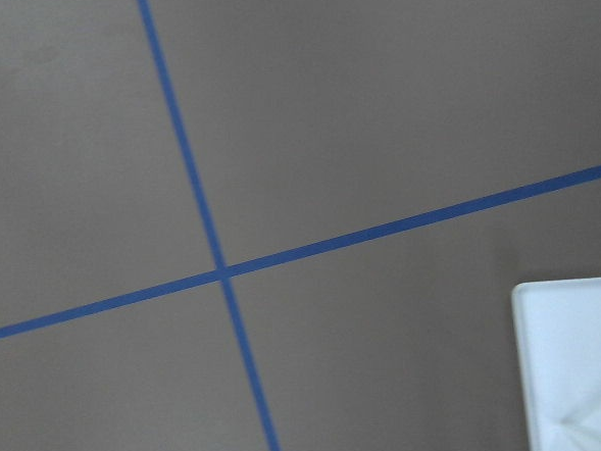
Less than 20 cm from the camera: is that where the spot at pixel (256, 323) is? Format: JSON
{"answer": false}

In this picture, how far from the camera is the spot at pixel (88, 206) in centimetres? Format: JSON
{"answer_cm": 46.1}

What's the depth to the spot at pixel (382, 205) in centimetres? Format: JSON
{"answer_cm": 41.2}

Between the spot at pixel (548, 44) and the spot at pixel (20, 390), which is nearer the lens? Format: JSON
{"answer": "spot at pixel (548, 44)"}

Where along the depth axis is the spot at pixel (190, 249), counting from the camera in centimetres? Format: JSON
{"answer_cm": 44.3}

